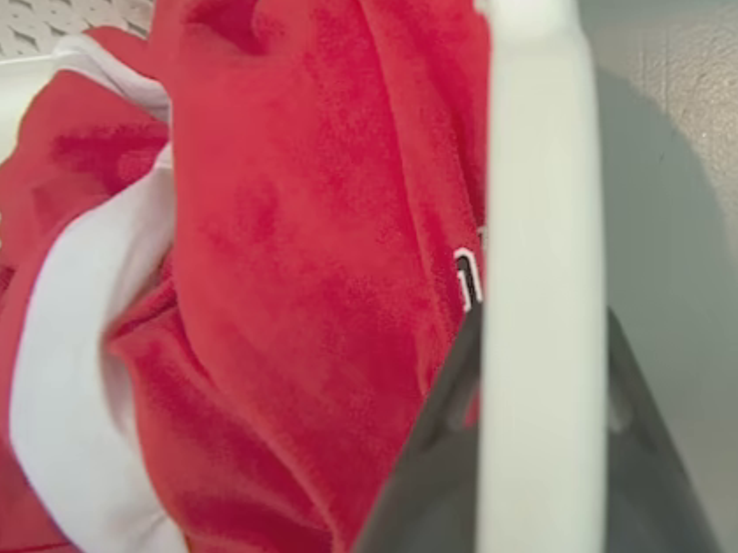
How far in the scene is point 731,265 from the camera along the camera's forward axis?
0.650 ft

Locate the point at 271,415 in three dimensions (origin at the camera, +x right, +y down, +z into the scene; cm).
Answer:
(-1.6, 2.4, 16.1)

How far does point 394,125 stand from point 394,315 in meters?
0.03

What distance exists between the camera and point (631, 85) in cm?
20.8

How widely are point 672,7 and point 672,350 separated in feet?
0.28

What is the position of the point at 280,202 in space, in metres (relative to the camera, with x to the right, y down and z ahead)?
(-0.015, -0.013, 0.162)

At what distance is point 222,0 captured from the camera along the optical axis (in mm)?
185

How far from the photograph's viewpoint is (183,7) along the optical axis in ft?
0.60

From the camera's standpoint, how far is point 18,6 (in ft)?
0.79

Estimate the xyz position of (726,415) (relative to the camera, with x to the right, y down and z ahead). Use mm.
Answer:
(85, 34, 198)

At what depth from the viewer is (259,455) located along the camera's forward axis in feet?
0.55

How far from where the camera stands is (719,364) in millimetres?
199

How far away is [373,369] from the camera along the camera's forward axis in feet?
0.53

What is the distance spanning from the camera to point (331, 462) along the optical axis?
0.16 m
